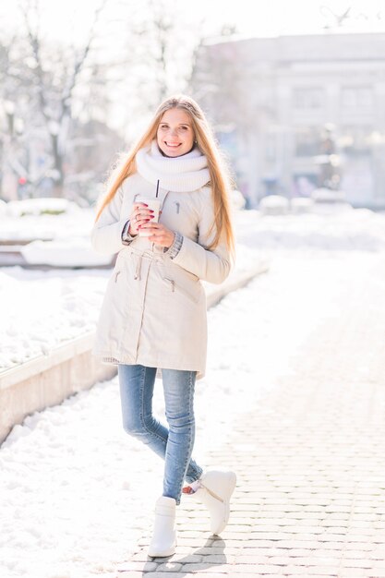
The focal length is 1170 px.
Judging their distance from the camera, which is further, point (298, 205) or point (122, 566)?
point (298, 205)

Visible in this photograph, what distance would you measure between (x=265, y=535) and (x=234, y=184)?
4.91 feet

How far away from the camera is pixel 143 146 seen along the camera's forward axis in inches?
186

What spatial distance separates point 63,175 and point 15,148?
1027 cm

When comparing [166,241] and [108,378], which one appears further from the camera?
[108,378]

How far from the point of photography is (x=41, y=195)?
75.7 meters

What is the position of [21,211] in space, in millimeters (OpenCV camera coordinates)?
(-4683, -2114, 32000)

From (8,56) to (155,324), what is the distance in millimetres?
35010

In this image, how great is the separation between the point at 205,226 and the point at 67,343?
3.25 meters

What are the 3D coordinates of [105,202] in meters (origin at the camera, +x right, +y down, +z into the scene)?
(-0.36, -0.35, 4.79)

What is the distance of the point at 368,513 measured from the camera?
5.26m

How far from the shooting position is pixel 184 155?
4.64 metres

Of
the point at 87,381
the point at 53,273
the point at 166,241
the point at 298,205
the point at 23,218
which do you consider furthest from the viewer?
the point at 298,205

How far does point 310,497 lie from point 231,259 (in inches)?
58.7

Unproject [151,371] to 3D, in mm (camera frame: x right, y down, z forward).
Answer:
(-162, 329, 4645)

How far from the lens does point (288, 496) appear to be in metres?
5.65

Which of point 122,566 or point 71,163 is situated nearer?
point 122,566

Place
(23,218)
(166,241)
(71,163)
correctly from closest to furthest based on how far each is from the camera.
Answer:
(166,241) → (23,218) → (71,163)

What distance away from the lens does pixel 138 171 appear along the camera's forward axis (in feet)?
15.2

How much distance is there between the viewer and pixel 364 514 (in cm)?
525

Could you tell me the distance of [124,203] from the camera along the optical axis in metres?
4.68

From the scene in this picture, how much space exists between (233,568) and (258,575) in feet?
0.46

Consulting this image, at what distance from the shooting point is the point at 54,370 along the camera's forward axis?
7.55m
